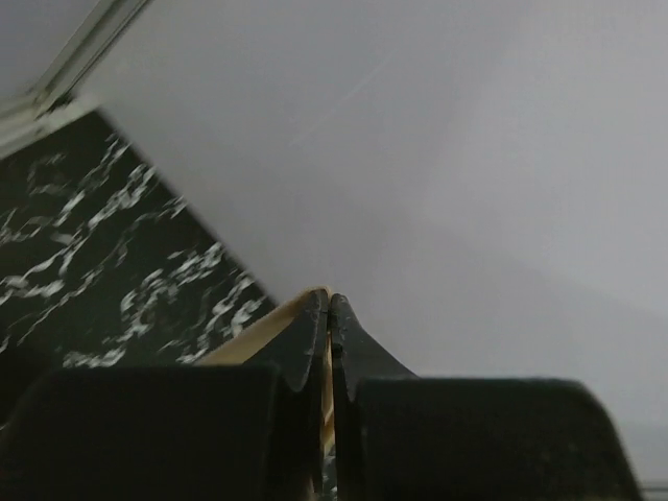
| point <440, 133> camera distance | 47.4 cm |
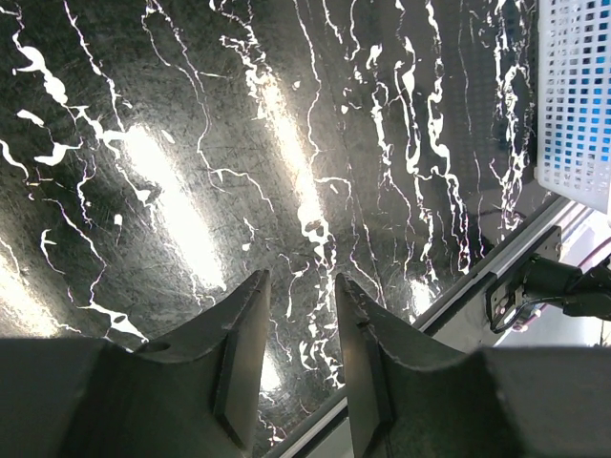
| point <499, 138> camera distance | 44.4 cm |
